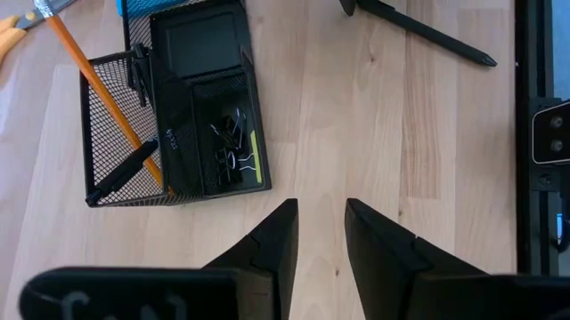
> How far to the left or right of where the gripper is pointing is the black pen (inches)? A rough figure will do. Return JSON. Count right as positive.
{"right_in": 6}
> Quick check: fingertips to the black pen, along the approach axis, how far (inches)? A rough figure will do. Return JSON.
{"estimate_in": 7}
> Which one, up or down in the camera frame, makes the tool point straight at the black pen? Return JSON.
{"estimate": "up"}
